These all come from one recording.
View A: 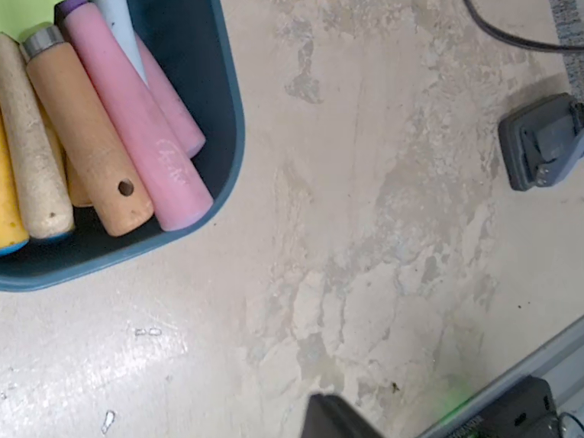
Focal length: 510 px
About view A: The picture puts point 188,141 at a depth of 0.259 m.
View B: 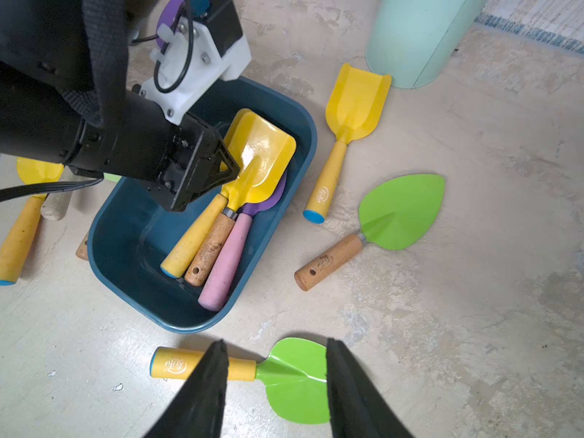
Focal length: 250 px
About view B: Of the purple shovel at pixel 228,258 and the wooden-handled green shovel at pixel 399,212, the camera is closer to the purple shovel.
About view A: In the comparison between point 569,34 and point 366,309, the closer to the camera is point 366,309.
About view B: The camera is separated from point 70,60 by 0.100 m.
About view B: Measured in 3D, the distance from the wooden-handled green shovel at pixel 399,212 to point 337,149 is 0.102 m.
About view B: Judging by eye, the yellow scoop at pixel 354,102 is 0.339 m from the camera.
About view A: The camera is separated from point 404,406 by 0.447 m.
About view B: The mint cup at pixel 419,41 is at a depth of 0.302 m.
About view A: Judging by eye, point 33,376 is 0.257 m from the camera.
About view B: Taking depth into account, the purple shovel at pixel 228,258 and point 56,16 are 0.203 m apart.
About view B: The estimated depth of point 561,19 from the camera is 0.365 m.
